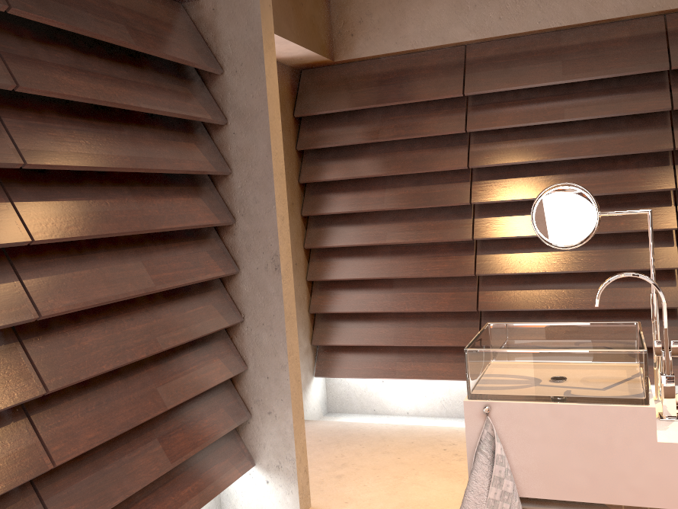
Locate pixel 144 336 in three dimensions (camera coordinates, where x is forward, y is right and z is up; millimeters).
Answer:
(2106, -601, -253)

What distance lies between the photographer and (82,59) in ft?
6.46

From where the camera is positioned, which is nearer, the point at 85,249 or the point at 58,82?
the point at 58,82

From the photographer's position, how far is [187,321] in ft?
7.62

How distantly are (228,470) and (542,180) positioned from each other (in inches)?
81.9

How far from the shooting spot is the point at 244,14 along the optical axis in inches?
98.5

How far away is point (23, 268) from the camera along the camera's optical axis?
1737 mm

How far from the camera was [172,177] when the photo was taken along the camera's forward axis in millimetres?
2389

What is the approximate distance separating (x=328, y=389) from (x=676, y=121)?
2.42 m

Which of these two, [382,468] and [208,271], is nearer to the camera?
[208,271]

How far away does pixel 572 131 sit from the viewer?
11.1 feet

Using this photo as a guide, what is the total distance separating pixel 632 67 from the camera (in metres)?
3.19

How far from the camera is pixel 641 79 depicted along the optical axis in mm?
3256

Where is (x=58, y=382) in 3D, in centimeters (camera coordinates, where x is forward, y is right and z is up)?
(175, -72, -33)

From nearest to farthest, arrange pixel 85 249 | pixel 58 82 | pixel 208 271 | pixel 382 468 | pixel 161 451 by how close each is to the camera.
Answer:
pixel 58 82 < pixel 85 249 < pixel 161 451 < pixel 208 271 < pixel 382 468

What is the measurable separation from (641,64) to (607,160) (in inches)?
18.8

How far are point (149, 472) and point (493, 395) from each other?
1103mm

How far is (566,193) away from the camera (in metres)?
1.85

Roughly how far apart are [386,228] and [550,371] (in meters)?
2.25

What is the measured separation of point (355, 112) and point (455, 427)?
181 centimetres

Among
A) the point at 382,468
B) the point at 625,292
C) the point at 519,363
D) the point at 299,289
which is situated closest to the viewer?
the point at 519,363

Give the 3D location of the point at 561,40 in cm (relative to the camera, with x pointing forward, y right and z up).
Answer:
(341, 114, 109)
